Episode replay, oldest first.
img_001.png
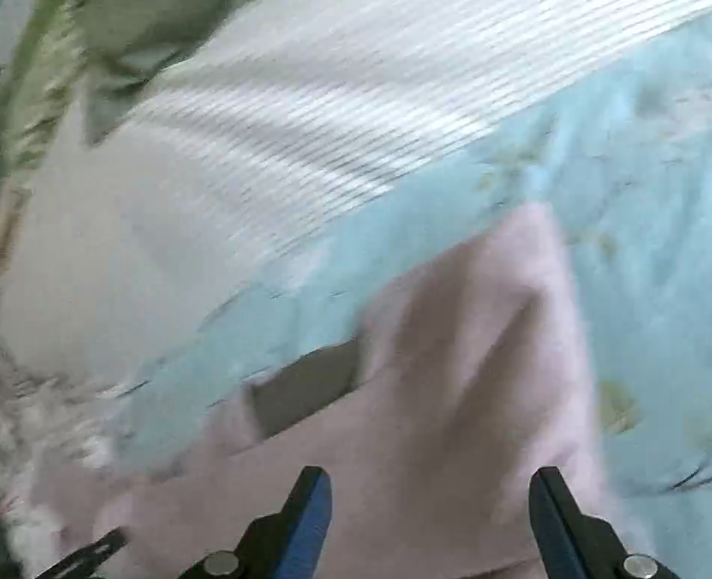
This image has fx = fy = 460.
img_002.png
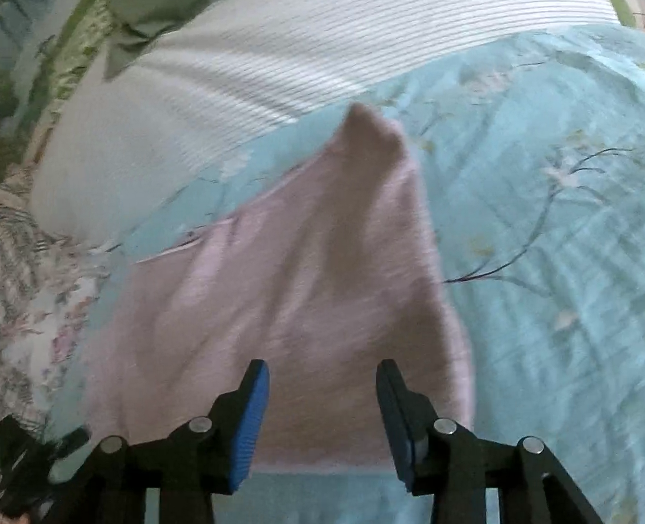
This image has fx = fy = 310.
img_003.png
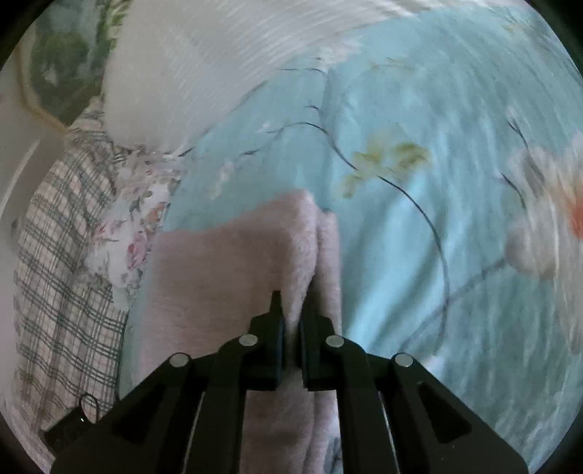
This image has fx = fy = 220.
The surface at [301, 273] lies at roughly ten centimetres from the camera.
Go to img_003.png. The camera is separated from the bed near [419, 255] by ten centimetres.
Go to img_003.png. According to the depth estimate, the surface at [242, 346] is seven centimetres from the camera.
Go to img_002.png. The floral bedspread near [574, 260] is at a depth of thirteen centimetres.
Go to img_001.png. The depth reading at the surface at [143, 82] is forty centimetres.
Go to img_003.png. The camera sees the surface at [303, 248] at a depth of eleven centimetres.
